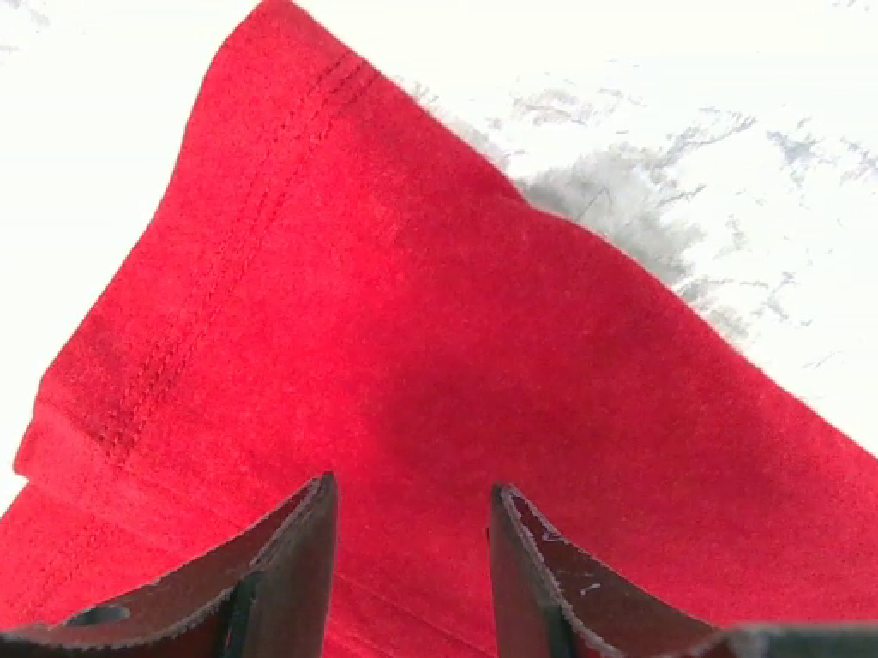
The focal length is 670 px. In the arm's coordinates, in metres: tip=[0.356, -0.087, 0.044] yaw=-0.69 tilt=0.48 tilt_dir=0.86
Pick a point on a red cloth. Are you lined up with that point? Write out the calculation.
Red cloth: at (340, 299)
Going straight down, the gripper lands at: (416, 440)
Error right in the picture: about -0.018 m
Error up in the picture: about 0.037 m
Picture right, in the arm's axes = (cos(yaw), sin(yaw)) = (cos(-0.69), sin(-0.69)) = (0.771, -0.637)
Picture up, in the arm's axes = (-sin(yaw), cos(yaw)) = (0.637, 0.771)
Move = error right * picture right + error up * picture up = -0.018 * (0.771, -0.637) + 0.037 * (0.637, 0.771) = (0.010, 0.040) m
Goal = tip + move = (0.356, -0.087) + (0.010, 0.040) = (0.366, -0.047) m
Distance to move = sqrt(0.010^2 + 0.040^2) = 0.041 m
Lined up (within 0.02 m)? 0.041 >= 0.02, so no
